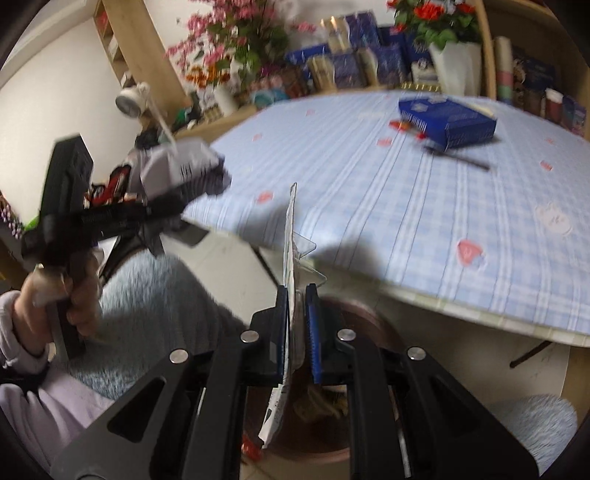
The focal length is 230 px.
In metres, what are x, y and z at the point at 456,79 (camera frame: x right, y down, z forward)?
(0.442, -0.433, 0.390)

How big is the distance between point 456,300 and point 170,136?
1904mm

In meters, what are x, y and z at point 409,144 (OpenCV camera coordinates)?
(0.171, -0.138, 0.292)

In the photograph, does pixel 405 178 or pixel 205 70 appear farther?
pixel 205 70

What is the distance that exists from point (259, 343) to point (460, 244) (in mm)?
183

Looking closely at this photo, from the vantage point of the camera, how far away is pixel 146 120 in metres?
1.60

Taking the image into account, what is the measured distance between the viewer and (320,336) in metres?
0.08

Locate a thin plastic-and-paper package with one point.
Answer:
[291, 258]

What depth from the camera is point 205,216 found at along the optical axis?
361 mm

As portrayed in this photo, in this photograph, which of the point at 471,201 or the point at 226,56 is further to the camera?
the point at 226,56

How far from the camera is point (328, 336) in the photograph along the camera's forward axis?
0.260 feet

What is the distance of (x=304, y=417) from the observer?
36.4 centimetres

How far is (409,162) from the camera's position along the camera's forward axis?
263 mm

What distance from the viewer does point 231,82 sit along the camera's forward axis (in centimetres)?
108.9

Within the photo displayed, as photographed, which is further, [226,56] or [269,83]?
[226,56]

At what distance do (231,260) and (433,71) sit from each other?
1.16 metres

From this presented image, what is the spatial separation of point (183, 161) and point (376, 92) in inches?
24.16

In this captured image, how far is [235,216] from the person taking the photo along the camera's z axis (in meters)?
0.31
